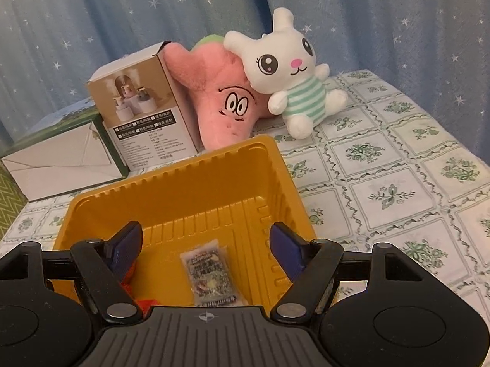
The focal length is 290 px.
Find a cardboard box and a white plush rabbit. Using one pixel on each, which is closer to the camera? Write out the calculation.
Cardboard box: pixel (147, 113), depth ≈ 45.8 cm
White plush rabbit: pixel (279, 62), depth ≈ 37.8 cm
Comparison: 37.8 < 45.8
Answer: white plush rabbit
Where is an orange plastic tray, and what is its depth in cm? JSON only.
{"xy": [227, 195], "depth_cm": 34.3}
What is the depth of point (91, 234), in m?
0.35
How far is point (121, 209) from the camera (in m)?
0.36
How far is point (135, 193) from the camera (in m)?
0.35
